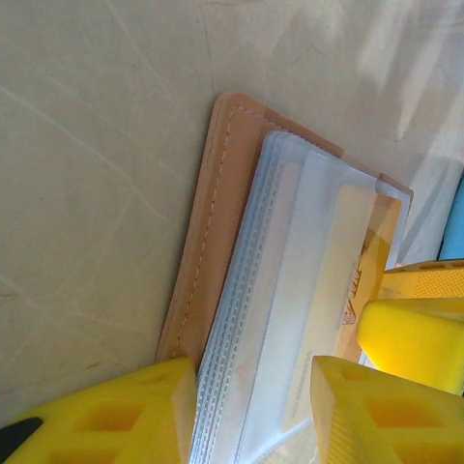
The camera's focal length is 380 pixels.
Q: Splitting the photo down the middle, which half would be safe to throw away if the card at <382, 237> is needed, right or left?
A: Left
Q: Would the card at <382, 237> be in the half of this photo touching the neighbouring image if the neighbour went on the left?
A: No
